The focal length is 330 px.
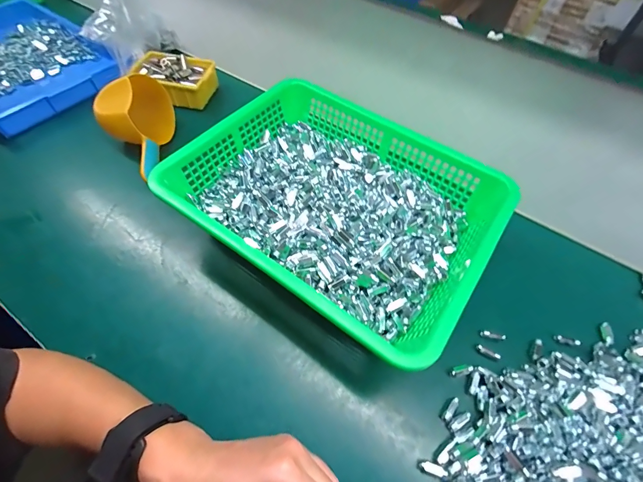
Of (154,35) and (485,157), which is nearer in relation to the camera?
(485,157)

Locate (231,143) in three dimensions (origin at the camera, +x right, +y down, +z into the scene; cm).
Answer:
(-13.6, -14.7, 49.0)

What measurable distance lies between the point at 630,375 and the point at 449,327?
262 mm

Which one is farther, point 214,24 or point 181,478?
point 214,24

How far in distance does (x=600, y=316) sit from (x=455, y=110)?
0.36m

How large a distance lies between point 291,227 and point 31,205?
0.43 m

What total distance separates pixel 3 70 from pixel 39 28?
16.0 centimetres

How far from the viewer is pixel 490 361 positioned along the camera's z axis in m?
0.41

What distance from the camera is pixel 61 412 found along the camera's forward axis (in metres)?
0.26

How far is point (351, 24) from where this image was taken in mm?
525

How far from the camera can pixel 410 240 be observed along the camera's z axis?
0.45 metres

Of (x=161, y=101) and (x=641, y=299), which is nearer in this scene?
(x=641, y=299)

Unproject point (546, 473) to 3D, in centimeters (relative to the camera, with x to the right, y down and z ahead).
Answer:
(22.1, 22.8, 31.9)

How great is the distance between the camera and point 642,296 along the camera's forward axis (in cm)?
46.6

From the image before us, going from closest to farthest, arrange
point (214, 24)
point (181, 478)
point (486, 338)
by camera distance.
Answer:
point (181, 478)
point (486, 338)
point (214, 24)

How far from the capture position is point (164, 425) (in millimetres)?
254

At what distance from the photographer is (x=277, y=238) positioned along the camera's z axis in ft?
1.40

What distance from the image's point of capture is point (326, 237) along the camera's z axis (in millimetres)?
412

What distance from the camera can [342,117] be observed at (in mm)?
520

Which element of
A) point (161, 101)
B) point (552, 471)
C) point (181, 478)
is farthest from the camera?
point (161, 101)

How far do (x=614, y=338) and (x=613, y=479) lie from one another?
0.18 metres

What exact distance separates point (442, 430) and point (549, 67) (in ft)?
1.52

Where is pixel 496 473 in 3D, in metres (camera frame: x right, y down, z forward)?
(0.175, 0.233, 0.326)
